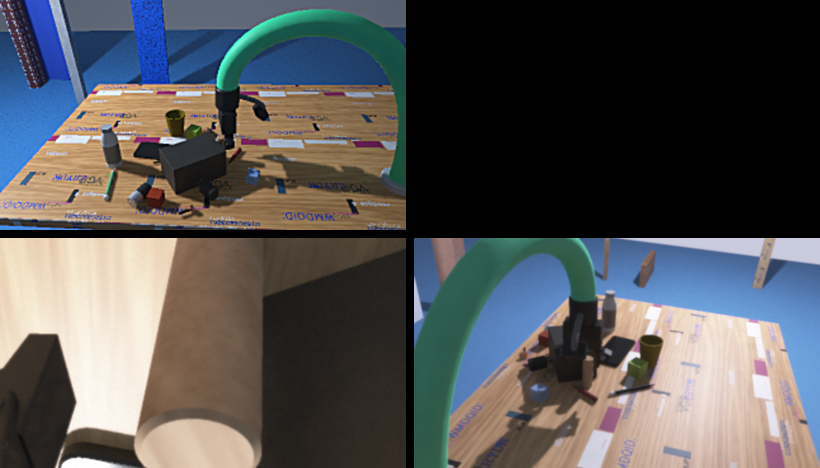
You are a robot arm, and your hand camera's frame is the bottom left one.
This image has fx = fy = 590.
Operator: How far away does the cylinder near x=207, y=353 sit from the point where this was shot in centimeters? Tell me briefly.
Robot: About 12.1 cm from the camera.
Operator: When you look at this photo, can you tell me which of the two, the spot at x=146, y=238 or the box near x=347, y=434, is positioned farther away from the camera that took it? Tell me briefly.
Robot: the spot at x=146, y=238
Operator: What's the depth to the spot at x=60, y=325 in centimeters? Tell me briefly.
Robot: Depth: 20.7 cm.
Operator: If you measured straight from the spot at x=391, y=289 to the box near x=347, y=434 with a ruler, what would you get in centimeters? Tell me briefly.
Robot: Best guess: 5.0 cm.
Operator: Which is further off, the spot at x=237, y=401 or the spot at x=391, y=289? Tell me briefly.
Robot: My answer is the spot at x=391, y=289.
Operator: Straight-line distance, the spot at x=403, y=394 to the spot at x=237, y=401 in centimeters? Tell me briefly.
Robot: Best guess: 4.6 cm.
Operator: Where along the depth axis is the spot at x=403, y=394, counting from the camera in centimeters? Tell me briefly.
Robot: Roughly 13.6 cm.
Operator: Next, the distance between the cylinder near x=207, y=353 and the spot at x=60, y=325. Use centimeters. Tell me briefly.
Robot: I'd say 10.0 cm.
